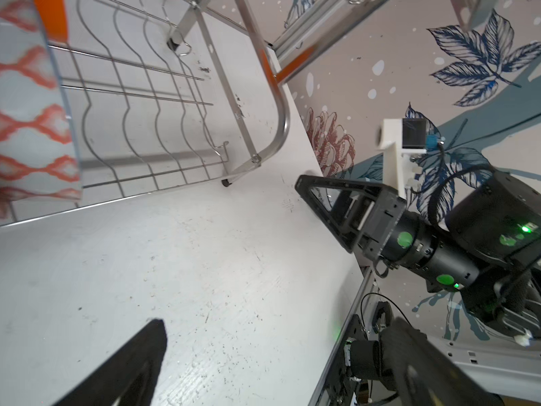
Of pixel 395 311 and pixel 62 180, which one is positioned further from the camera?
pixel 395 311

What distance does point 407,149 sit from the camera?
236mm

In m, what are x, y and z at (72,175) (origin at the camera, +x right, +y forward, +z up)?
(-0.107, 0.126, 0.014)

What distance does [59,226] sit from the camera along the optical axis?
20.9 cm

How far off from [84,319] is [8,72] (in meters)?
0.187

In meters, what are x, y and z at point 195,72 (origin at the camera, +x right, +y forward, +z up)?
(-0.130, 0.401, 0.214)

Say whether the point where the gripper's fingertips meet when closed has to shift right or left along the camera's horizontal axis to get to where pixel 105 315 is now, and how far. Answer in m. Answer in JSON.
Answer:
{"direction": "left", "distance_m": 0.153}

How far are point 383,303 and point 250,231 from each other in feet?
1.719

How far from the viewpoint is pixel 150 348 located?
8.6 centimetres

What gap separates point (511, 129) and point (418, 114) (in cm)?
18.5

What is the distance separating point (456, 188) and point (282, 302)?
0.519 meters

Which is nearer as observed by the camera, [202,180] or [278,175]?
[202,180]

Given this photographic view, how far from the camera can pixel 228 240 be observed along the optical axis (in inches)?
13.62

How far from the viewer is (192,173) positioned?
1.093 ft

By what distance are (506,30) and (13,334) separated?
2.789 ft

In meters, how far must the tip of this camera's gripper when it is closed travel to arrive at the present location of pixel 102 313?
0.200

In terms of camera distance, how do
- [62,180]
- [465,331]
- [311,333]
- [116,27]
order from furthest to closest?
[465,331]
[311,333]
[116,27]
[62,180]

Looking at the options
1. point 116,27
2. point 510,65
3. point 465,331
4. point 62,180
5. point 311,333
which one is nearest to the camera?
point 62,180

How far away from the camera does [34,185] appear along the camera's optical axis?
0.396 feet

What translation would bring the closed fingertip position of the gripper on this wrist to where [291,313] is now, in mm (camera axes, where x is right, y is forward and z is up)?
(36, 306, -130)

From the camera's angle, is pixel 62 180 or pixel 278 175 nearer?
pixel 62 180

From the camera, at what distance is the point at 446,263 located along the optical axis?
0.761 ft

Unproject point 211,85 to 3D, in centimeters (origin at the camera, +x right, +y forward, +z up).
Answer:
(-10.9, 42.3, 20.4)

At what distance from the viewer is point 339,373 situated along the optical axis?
0.434 m

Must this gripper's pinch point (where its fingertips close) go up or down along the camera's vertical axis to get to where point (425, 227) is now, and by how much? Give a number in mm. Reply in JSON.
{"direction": "up", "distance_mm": 25}

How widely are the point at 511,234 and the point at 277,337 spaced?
1.016ft

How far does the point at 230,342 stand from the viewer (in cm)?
30.0
